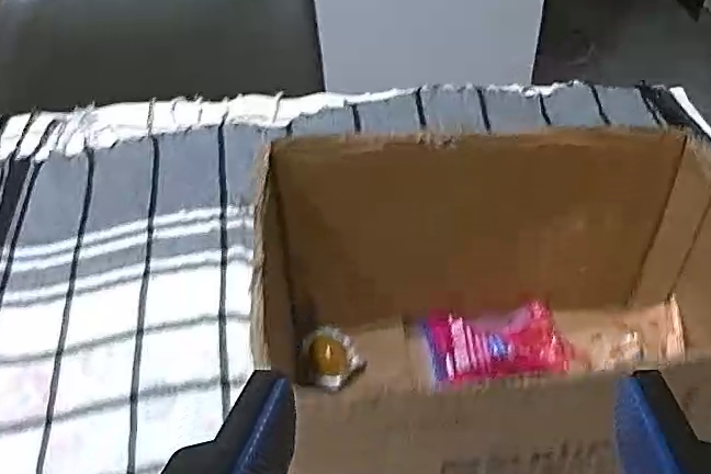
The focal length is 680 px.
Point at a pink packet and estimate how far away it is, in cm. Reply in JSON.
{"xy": [491, 341], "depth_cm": 39.5}
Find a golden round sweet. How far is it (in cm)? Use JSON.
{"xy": [327, 358], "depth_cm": 38.4}
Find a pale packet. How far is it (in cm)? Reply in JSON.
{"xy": [628, 334], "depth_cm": 40.3}
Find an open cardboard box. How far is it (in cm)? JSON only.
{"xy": [464, 213], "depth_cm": 36.6}
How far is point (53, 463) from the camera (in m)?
0.324
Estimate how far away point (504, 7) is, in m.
1.450
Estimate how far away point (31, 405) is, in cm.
35.0
